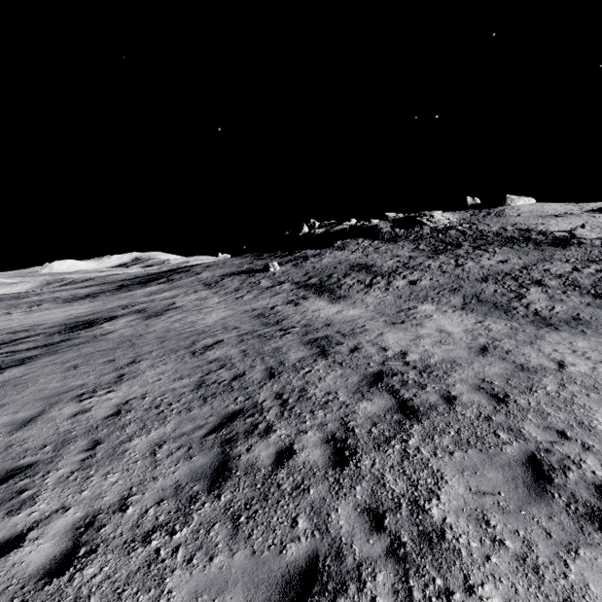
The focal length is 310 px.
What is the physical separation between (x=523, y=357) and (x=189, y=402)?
972cm

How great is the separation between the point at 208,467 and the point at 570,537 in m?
5.35

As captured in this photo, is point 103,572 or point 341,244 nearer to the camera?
point 103,572

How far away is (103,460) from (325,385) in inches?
202

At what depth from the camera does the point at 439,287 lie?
20101mm

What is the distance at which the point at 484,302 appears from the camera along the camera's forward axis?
53.1ft

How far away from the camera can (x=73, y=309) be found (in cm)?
2656

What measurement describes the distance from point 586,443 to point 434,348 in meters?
5.27

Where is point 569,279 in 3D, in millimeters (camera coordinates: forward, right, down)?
(18012, 15424, -1220)

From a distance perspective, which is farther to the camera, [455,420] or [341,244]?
[341,244]

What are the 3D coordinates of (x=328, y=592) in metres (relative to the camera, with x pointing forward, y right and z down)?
(3.47, 0.30, 3.24)

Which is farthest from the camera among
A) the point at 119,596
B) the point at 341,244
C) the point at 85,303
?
the point at 341,244

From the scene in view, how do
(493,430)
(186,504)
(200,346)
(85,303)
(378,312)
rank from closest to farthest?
(186,504)
(493,430)
(200,346)
(378,312)
(85,303)

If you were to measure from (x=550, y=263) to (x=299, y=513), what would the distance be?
25.0 m

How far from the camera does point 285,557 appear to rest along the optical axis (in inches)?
154

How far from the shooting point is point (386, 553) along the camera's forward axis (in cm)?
384

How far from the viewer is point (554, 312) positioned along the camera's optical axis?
13.9 m

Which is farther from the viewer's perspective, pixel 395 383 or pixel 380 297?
pixel 380 297

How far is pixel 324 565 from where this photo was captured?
3.77 m

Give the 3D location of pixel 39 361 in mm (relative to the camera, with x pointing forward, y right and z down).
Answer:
(12541, -10610, 2452)

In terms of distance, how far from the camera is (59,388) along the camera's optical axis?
9576 mm

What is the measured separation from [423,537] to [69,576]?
4.46 m

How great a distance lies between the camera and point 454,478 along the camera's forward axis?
4977 millimetres
